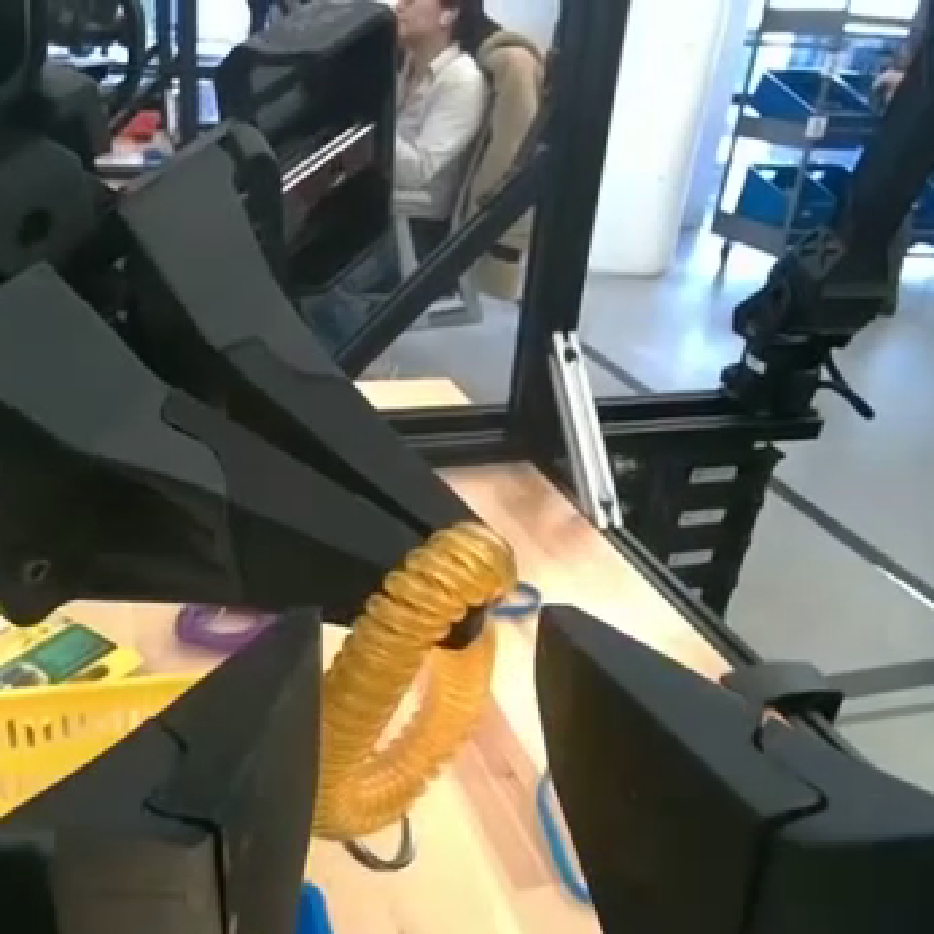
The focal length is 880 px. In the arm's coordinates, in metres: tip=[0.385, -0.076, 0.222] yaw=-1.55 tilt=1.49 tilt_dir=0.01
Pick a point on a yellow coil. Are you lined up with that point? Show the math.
Yellow coil: pixel (453, 577)
Going straight down, the gripper lands at: (441, 644)
Error right in the image ≈ 0.001 m
Error up in the image ≈ 0.004 m
Image right, in the arm's axes = (cos(yaw), sin(yaw)) = (cos(-1.55), sin(-1.55)) = (0.021, -1.000)
Image up, in the arm's axes = (-sin(yaw), cos(yaw)) = (1.000, 0.021)
Move = error right × image right + error up × image up = 0.001 × (0.021, -1.000) + 0.004 × (1.000, 0.021) = (0.004, -0.001) m
Goal = tip + move = (0.385, -0.076) + (0.004, -0.001) = (0.389, -0.077) m
Length of the move = √(0.004² + (-0.001)²) = 0.004 m
Lined up (within 0.02 m)? 0.004 < 0.02, so yes
